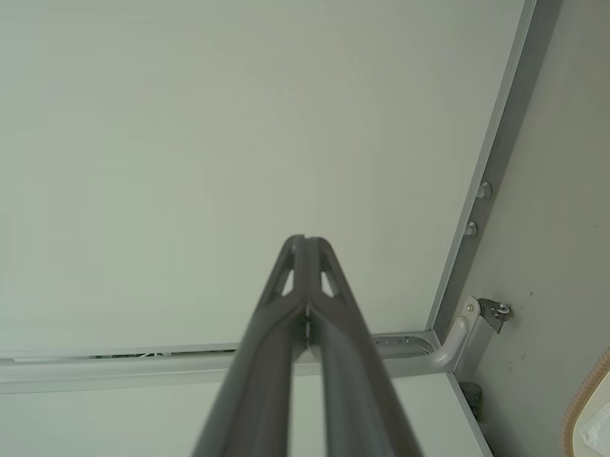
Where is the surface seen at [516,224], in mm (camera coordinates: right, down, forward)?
(409, -8, 741)

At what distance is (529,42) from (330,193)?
45.1cm

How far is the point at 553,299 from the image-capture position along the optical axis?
652 mm

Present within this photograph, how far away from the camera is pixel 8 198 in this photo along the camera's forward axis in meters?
0.626

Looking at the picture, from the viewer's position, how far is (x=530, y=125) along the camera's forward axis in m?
0.687

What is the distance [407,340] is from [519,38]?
70.5cm

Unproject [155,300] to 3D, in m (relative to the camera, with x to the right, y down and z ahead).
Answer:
(-0.322, 0.156, 0.808)

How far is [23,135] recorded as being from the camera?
1.890 ft

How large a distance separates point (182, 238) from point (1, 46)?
411mm

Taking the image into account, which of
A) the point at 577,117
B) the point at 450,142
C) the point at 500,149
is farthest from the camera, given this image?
the point at 500,149

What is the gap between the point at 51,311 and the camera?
0.779 m

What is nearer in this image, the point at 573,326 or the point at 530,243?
the point at 573,326

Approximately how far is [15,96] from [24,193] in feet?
0.553

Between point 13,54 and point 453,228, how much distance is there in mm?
833

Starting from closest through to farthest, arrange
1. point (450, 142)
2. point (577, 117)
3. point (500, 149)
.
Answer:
point (577, 117), point (450, 142), point (500, 149)

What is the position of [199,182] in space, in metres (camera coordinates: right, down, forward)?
(-0.193, -0.084, 0.683)

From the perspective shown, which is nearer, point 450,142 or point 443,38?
point 443,38

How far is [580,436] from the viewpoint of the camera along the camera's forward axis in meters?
0.434

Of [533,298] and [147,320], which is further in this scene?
[147,320]

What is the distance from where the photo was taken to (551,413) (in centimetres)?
66.5

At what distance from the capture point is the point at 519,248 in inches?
28.79

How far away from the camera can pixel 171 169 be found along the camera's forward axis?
662mm

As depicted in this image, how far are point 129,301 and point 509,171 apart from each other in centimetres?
82.2
